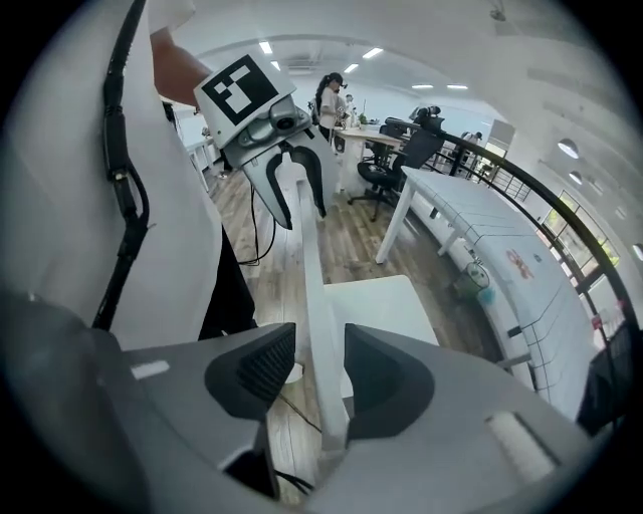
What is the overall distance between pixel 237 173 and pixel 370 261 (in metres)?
3.021

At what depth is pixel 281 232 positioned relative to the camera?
1.446m

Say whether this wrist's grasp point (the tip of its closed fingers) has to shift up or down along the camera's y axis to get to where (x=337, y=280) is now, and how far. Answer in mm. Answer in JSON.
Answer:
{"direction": "down", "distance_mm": 162}

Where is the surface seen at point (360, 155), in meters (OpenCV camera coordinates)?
(0.812, -2.004, 2.788)

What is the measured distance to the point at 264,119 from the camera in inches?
4.91

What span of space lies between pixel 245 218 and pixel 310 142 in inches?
66.04

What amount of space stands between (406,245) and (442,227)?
560 millimetres

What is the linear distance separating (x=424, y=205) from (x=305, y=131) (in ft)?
6.819

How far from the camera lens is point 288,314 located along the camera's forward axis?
92.6 centimetres

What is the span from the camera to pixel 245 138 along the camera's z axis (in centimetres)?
13.2

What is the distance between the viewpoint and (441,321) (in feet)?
2.851

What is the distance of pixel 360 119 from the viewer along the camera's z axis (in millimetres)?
2077

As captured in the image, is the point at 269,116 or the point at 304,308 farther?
the point at 304,308

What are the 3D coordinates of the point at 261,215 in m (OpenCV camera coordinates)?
(-0.672, -0.413, 1.633)

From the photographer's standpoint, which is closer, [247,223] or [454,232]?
[454,232]

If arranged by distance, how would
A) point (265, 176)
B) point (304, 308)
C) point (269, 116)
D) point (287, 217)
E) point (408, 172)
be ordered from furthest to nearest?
point (304, 308) > point (408, 172) > point (287, 217) > point (265, 176) > point (269, 116)

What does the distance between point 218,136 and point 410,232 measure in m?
1.732

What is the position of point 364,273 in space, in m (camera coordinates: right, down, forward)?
(0.337, 0.171, 1.152)

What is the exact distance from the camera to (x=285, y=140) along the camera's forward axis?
0.493 ft

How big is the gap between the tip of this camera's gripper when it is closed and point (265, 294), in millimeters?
1012

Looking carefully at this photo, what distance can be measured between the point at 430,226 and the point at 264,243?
1.701 metres

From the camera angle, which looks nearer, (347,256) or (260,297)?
(260,297)

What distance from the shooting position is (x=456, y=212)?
430 mm

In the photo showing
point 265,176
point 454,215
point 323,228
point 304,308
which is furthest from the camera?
point 323,228

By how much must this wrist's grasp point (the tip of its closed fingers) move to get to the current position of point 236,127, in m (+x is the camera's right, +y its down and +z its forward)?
(-0.075, -0.174, 0.006)

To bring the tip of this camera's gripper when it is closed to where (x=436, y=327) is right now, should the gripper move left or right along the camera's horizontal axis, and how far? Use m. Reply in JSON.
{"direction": "right", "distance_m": 0.815}

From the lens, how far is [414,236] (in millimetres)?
1445
